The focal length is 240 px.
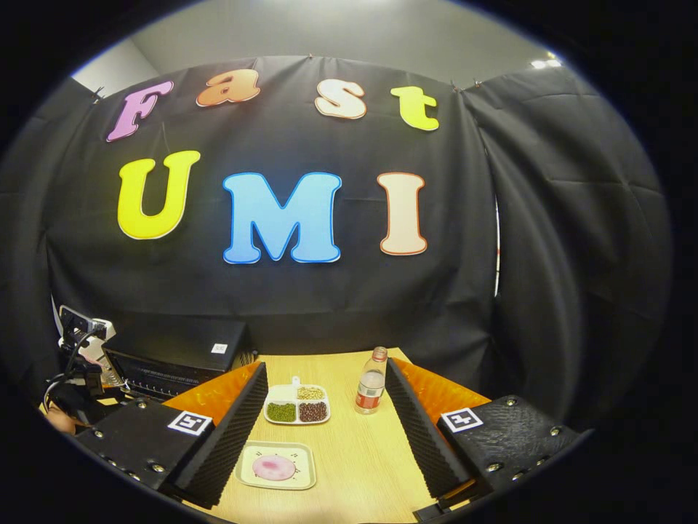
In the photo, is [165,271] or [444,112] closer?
[165,271]

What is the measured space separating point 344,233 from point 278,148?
0.348m

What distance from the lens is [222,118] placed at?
0.508 metres

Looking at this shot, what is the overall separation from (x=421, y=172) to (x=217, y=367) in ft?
2.714

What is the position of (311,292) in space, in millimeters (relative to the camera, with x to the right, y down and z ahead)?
(-110, 101, 675)

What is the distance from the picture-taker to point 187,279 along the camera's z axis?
56.6 cm

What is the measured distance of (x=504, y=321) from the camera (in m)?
0.711

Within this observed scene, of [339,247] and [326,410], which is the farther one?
[339,247]

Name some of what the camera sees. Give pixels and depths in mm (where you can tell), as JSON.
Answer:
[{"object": "white dish", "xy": [301, 453]}, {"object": "oven", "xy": [176, 360], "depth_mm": 318}]

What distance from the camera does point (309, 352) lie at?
707 millimetres

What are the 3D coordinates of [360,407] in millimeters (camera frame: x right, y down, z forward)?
(38, 371, 433)

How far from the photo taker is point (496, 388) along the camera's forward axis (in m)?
0.672

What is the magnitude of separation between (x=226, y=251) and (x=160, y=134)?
0.531 metres

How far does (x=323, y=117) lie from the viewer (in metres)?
0.599

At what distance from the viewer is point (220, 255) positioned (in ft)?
1.919

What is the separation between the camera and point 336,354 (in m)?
0.734

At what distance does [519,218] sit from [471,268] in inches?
11.16

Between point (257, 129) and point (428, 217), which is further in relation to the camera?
point (428, 217)
